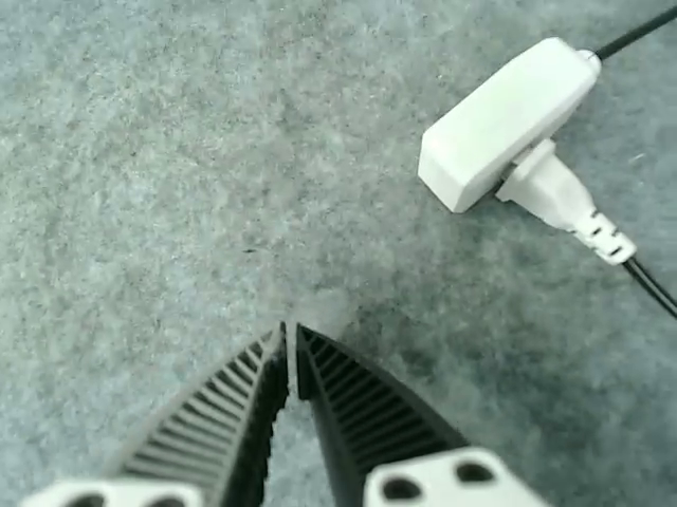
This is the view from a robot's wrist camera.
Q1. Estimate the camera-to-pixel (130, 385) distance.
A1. 165 millimeters

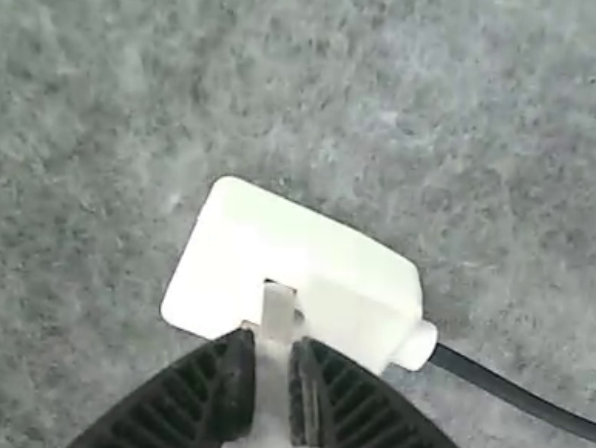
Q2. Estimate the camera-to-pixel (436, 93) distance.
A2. 140 millimeters

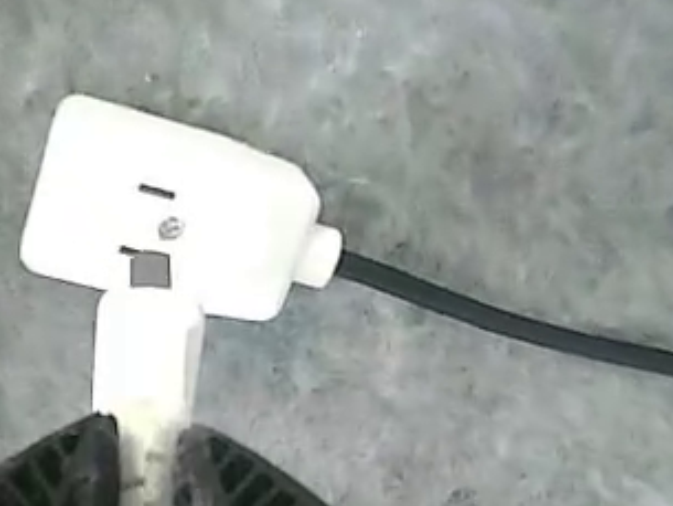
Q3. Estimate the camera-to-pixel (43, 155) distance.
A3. 188 millimeters

